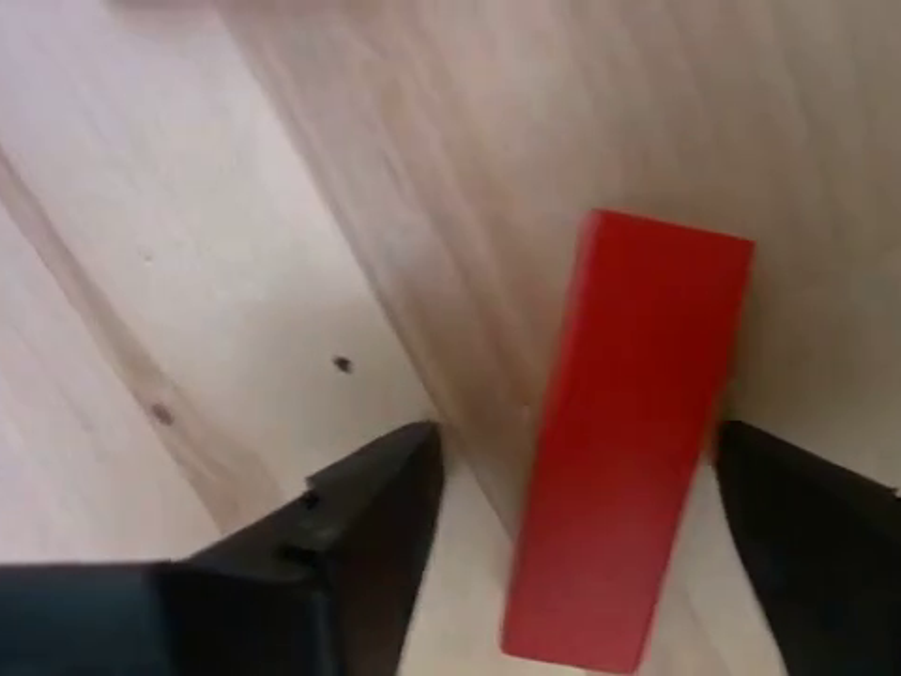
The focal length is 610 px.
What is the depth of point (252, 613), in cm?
4.5
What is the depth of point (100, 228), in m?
0.098
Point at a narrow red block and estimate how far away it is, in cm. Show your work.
Position in the image: (663, 273)
Edges: (542, 428), (696, 462)
Apparent span = sqrt((696 - 542)^2 + (462 - 428)^2) = 158 px
Physical span: about 2.5 cm
Distance from the camera = focal length * physical span / apparent span = 610 * 2.5 / 158 = 9.7 cm
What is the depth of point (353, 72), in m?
0.093
